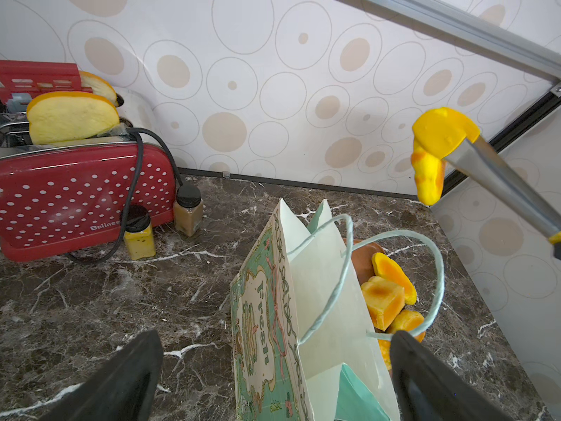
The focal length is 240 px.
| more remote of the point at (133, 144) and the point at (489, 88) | the point at (489, 88) |
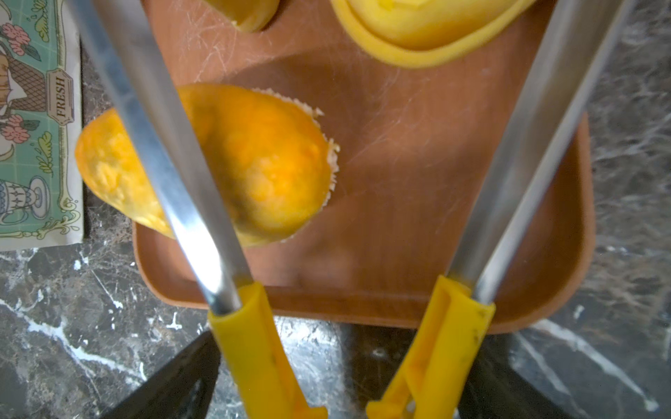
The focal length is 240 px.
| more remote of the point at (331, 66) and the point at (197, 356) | the point at (331, 66) |
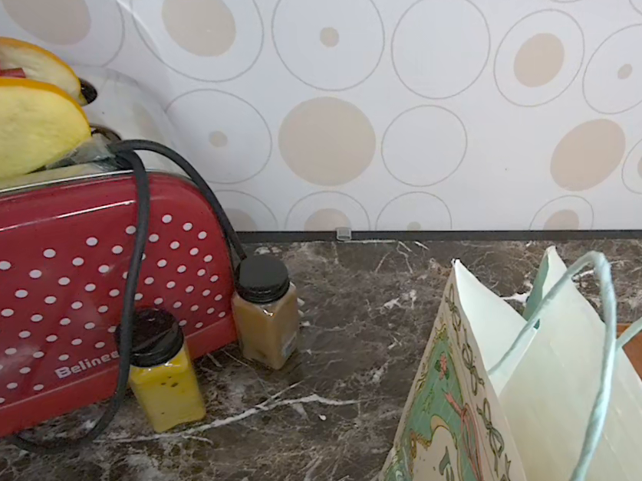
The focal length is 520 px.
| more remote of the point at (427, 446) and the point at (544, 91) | the point at (544, 91) |
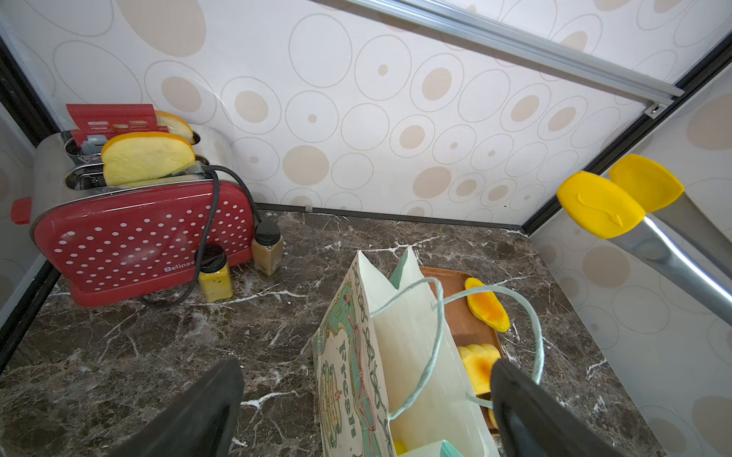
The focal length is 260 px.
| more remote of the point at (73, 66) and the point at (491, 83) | the point at (491, 83) |
